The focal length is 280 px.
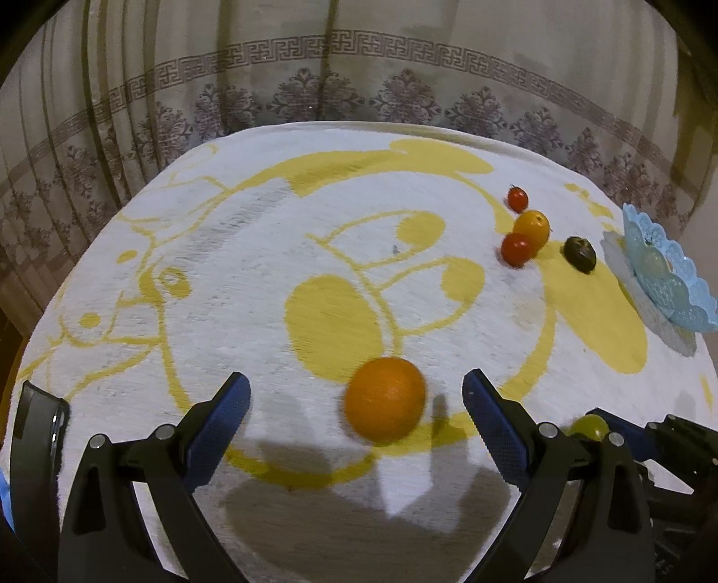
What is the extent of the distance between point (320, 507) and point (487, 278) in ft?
0.603

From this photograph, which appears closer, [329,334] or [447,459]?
[447,459]

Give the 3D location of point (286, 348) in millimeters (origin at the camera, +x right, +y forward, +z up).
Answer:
(-38, 145, -29)

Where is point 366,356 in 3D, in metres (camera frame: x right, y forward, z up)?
(0.006, 0.146, -0.033)

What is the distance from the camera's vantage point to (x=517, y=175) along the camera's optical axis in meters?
0.332

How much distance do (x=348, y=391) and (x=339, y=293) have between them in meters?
0.077

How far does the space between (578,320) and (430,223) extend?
0.154 meters

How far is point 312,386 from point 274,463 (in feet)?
0.143

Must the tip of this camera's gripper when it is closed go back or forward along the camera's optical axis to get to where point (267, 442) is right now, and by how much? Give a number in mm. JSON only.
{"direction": "back", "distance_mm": 20}

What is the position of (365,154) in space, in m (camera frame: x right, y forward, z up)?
(0.012, 0.313, 0.177)

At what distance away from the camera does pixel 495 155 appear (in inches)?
14.95

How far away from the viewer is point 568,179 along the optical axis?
0.334m

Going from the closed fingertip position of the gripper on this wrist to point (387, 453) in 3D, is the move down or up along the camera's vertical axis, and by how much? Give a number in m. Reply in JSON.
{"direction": "down", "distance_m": 0.038}

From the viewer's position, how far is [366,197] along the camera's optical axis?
25.1cm

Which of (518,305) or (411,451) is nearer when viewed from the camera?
(411,451)

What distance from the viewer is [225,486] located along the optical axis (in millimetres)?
93

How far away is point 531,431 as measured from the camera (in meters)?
0.065

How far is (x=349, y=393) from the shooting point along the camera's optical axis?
4.21 inches

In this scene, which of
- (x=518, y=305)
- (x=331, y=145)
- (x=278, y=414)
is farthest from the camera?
(x=331, y=145)

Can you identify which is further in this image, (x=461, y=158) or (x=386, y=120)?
(x=386, y=120)

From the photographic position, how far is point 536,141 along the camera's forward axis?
451 millimetres

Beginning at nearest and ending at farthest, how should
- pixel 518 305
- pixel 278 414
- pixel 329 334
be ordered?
pixel 278 414 → pixel 329 334 → pixel 518 305

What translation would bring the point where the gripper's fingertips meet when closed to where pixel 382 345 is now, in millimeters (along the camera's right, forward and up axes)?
(15, 21, 7)

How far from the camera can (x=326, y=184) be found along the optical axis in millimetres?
258

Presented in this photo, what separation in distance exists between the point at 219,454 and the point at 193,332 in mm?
92

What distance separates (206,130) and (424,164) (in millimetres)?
439

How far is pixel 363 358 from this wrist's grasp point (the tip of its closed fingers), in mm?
15
